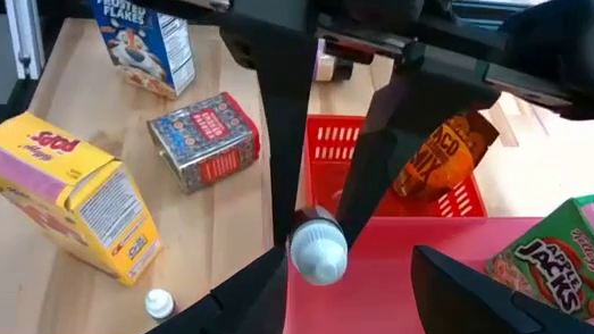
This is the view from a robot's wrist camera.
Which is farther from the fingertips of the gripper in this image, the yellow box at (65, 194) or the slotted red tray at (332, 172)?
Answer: slotted red tray
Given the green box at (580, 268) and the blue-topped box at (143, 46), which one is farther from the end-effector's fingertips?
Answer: blue-topped box
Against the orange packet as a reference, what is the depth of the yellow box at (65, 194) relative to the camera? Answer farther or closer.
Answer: closer
